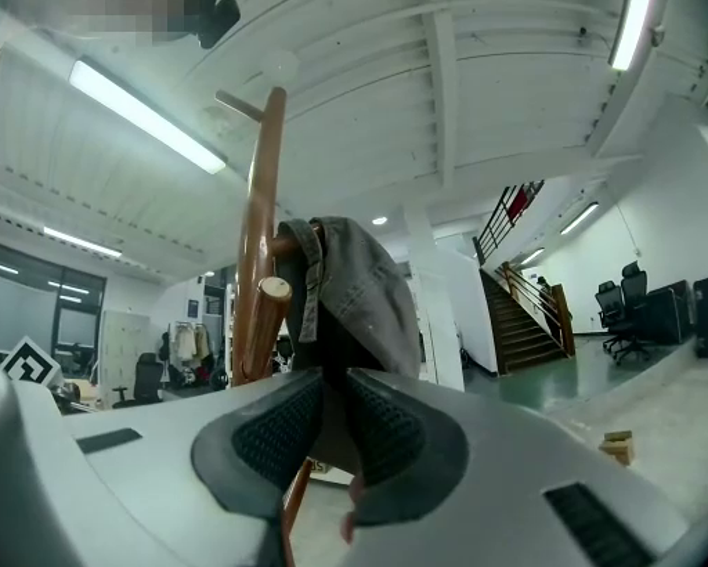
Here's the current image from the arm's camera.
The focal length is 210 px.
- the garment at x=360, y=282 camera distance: 0.164 m.
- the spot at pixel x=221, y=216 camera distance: 2.315 m.
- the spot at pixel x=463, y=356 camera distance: 4.615 m.
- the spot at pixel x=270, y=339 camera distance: 0.113 m.
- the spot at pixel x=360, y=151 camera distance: 1.734 m.
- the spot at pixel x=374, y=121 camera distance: 1.422 m.
